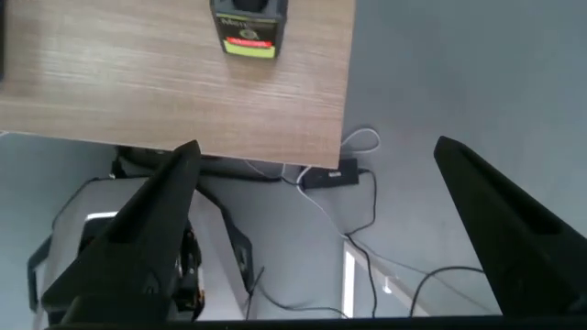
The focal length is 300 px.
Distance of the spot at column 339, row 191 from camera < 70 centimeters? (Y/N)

N

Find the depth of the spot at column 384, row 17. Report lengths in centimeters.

about 116.4 centimeters

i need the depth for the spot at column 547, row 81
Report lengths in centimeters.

about 124.2 centimeters

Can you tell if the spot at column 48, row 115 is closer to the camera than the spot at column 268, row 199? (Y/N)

Y

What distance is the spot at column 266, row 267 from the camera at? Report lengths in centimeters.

about 108.1 centimeters

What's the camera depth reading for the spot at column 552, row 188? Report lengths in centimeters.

about 123.4 centimeters

